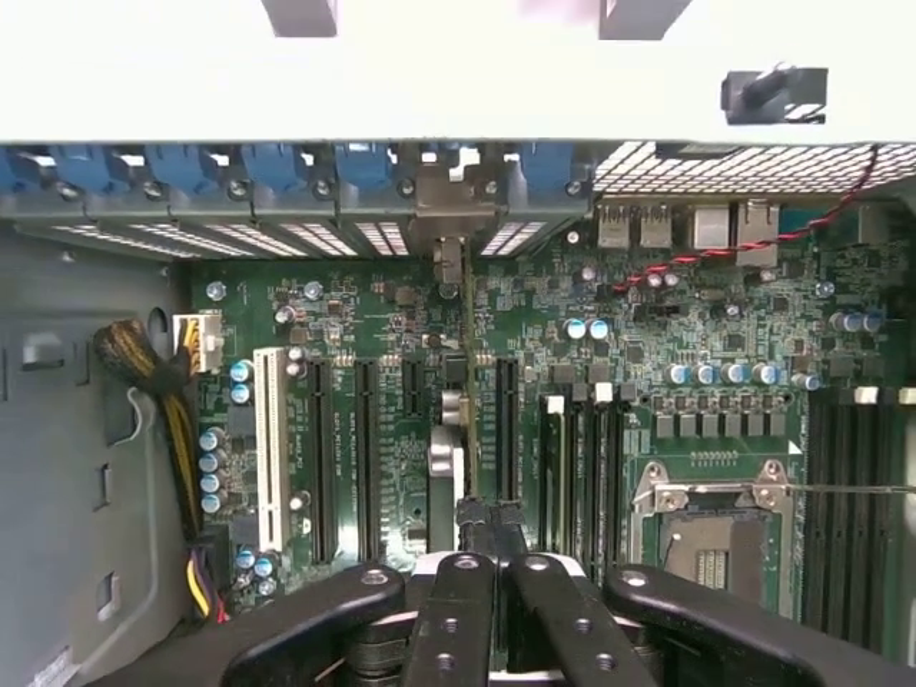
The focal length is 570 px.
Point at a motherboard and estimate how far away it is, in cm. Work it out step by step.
Pixel: (640, 414)
Endpoints: (200, 416), (821, 412)
Apparent span = √((821 − 200)² + (416 − 412)²) = 621 px
Real span ≈ 28.0 cm
Depth = focal length × real span ÷ apparent span = 570 × 28.0 ÷ 621 = 25.7 cm
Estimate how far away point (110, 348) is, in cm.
17.7
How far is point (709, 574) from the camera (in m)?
0.259
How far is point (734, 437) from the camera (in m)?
0.256
